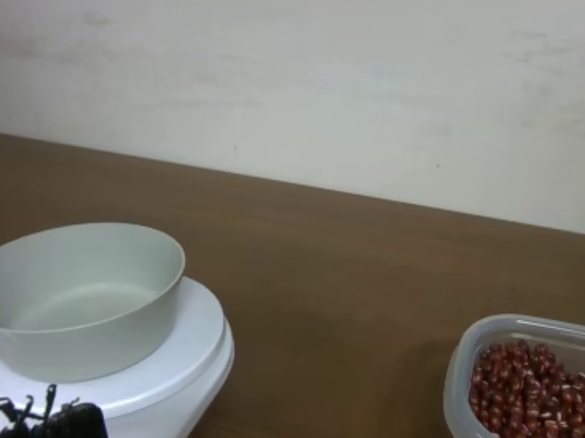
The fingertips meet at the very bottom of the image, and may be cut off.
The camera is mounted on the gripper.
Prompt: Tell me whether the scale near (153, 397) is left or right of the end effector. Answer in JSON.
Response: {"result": "left"}

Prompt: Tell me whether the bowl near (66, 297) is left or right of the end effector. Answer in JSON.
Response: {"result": "left"}

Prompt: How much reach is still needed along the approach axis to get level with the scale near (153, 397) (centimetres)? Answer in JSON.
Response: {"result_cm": 15.5}

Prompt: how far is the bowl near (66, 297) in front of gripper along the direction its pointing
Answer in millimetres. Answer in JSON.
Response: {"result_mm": 229}

